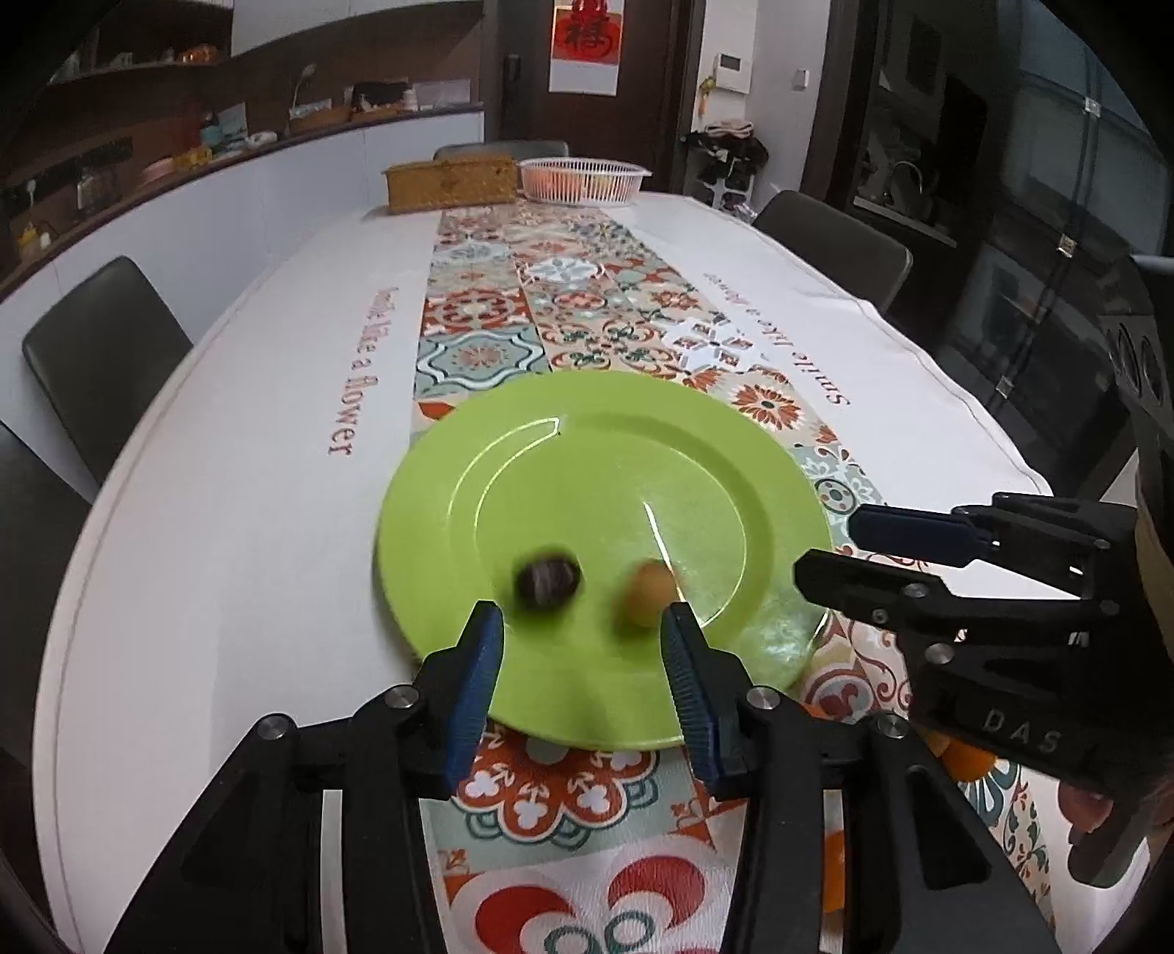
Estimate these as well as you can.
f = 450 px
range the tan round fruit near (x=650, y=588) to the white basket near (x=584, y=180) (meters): 0.828
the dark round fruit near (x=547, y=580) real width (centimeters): 2.7
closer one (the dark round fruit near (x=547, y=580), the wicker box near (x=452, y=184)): dark round fruit
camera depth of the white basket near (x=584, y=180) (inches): 27.7
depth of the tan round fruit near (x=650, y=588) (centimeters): 17.9
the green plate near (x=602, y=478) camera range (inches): 9.4
